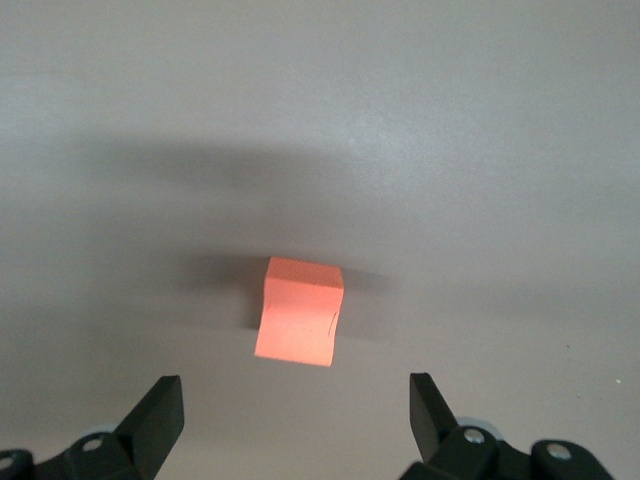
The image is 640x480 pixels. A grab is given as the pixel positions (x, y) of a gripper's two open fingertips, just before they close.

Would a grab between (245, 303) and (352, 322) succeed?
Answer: Yes

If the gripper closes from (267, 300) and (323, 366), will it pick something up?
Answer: No

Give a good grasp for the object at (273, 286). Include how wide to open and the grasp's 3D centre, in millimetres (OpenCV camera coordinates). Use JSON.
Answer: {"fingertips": [[253, 300], [347, 313]], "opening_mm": 78, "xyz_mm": [-18, 53, 315]}

